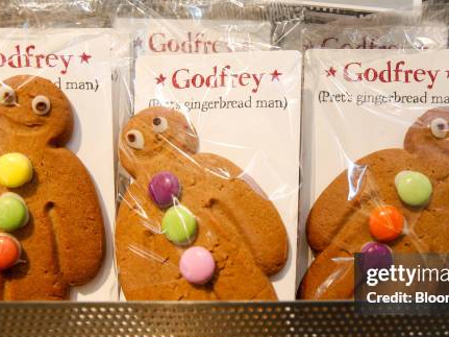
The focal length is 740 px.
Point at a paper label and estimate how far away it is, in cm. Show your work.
Position in the image: (240, 120)
Endpoints: (192, 55), (294, 295)
Size in pixels = sqrt((294 - 192)**2 + (295 - 55)**2) = 261 px
Real size ~ 11.8 cm
Depth = focal length * real size / size in pixels = 740 * 11.8 / 261 = 33.5 cm
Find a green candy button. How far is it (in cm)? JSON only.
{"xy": [8, 212], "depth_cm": 31.0}
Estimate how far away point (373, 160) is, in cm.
33.2
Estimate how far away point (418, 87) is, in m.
0.34
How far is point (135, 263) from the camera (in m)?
0.32
